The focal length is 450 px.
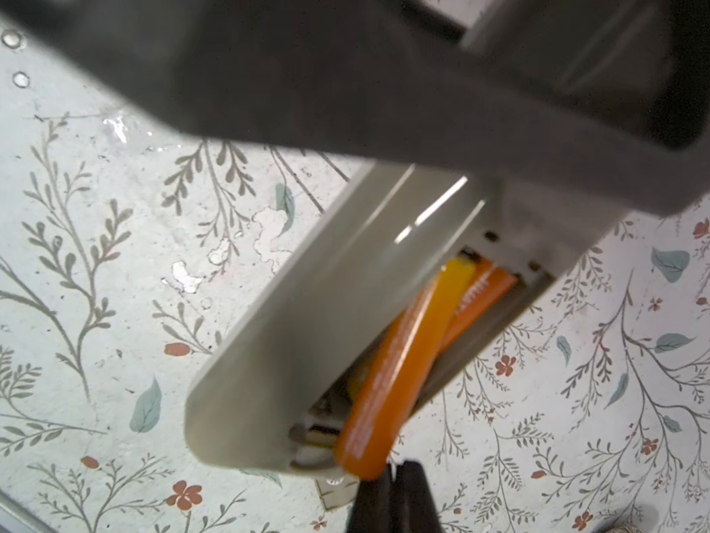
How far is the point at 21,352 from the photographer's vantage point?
201 millimetres

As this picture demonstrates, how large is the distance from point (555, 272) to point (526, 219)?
1.6 centimetres

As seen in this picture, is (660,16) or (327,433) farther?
(327,433)

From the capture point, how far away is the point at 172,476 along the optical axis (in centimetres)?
24.6

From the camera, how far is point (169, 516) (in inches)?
10.11

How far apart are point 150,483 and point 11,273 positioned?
119 mm

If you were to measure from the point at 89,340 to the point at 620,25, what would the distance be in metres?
0.217

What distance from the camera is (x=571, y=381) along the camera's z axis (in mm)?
279

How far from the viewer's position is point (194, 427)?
3.70 inches

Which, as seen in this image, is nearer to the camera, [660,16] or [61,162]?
[660,16]

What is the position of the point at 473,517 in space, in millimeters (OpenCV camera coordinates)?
(83, 160, 316)

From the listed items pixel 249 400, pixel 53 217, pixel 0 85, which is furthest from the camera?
pixel 53 217

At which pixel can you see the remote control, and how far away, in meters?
[306,348], 0.082 meters

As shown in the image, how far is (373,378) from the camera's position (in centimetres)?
8.6

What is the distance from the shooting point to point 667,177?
61mm

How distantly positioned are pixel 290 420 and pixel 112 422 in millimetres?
170

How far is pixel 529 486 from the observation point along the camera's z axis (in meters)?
0.315

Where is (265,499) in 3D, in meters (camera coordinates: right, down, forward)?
(-0.048, 0.120, 0.267)

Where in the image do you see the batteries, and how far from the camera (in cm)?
(394, 377), 8.4 cm
